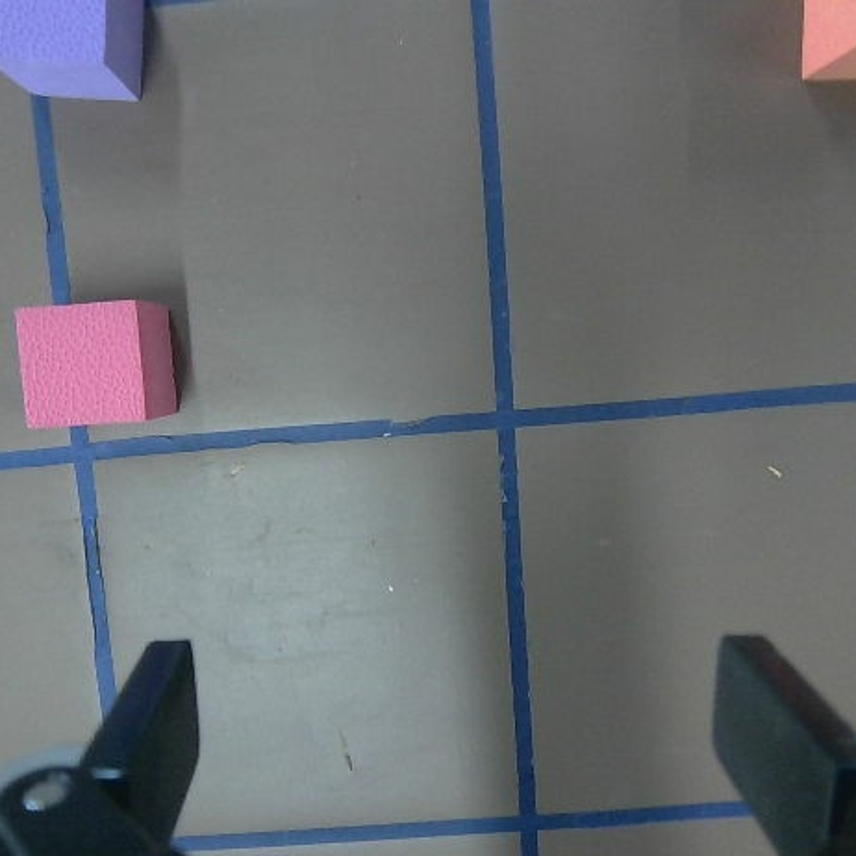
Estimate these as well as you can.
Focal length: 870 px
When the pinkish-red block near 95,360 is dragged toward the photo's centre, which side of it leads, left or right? right
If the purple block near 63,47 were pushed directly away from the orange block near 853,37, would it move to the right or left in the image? left
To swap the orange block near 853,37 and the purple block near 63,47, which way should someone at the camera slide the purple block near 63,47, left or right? right
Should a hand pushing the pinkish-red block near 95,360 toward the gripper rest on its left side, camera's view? yes
